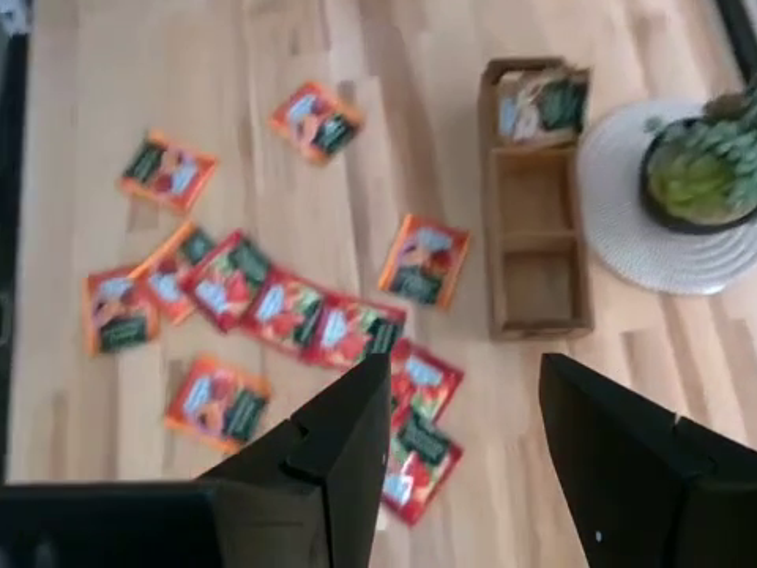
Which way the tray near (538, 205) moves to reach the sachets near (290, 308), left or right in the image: left.
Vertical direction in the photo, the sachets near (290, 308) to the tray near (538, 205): up.
